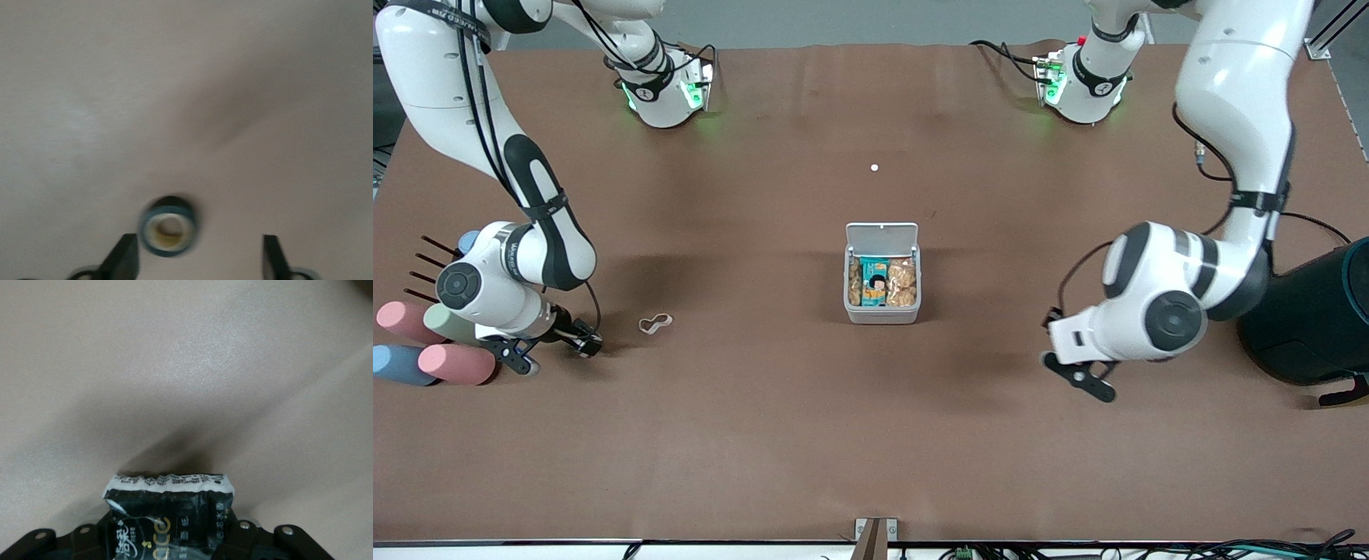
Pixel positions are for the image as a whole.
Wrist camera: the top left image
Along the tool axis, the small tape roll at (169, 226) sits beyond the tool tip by 114 millimetres.
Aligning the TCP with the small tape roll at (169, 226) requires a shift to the left.
